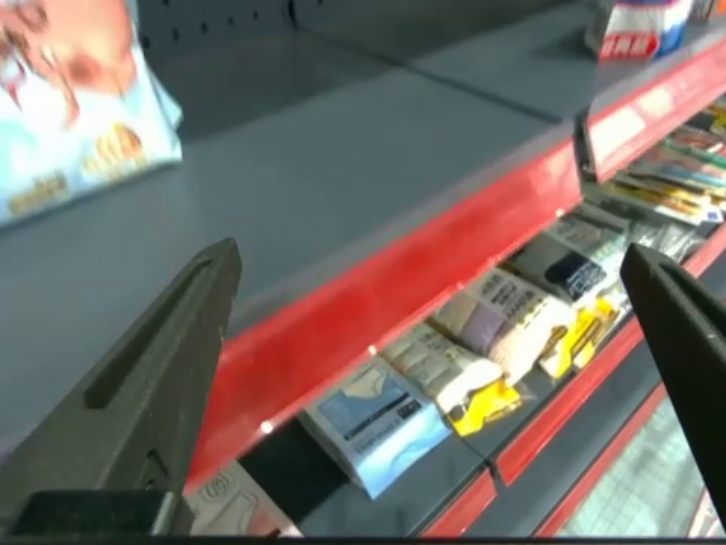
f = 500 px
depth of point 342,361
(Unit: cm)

21.4 centimeters

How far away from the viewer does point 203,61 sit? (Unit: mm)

400 millimeters

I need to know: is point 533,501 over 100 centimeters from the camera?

no

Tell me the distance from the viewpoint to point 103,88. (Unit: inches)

9.2 inches

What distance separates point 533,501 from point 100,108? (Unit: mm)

889 millimeters

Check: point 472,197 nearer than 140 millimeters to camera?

no

